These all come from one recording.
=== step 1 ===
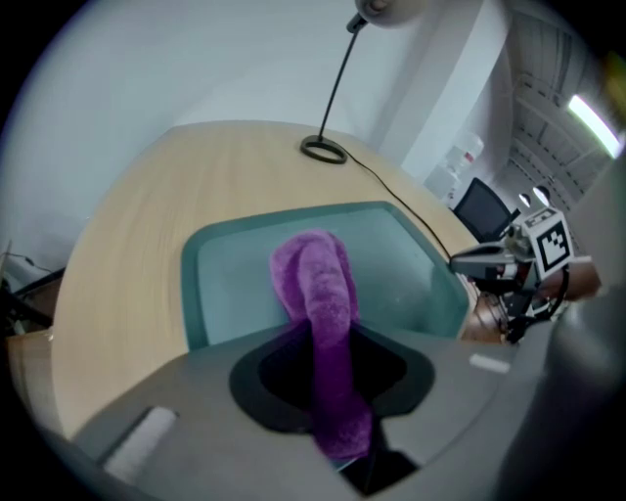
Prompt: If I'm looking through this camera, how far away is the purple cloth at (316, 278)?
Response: around 106 mm

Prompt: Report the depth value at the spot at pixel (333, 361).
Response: around 84 mm

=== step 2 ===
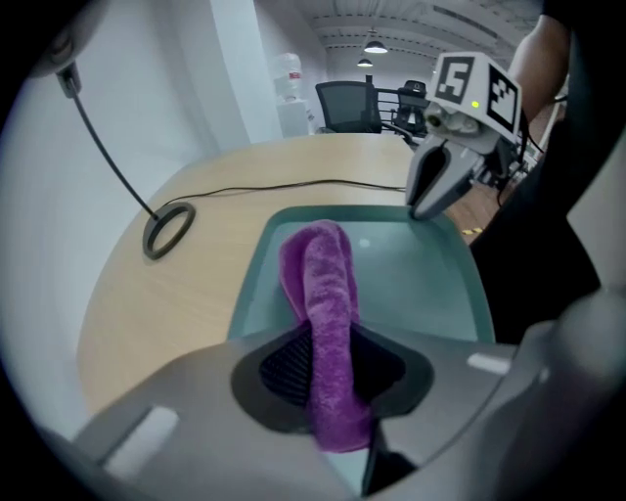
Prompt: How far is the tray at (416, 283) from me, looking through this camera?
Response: around 128 mm

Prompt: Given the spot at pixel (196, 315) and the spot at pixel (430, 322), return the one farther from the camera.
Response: the spot at pixel (196, 315)

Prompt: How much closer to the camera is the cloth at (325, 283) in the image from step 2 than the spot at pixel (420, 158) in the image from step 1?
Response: 708 mm

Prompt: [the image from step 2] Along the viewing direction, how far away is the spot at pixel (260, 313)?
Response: around 128 mm

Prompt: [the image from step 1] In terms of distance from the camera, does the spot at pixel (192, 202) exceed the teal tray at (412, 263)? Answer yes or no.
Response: no

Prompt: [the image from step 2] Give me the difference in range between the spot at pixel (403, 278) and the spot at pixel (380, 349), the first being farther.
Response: around 73 mm

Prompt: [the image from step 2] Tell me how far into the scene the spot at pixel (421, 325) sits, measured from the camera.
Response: around 106 mm

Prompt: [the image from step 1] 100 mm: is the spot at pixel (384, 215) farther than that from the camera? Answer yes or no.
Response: yes

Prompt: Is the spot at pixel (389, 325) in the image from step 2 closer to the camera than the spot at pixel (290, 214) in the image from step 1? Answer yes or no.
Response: yes

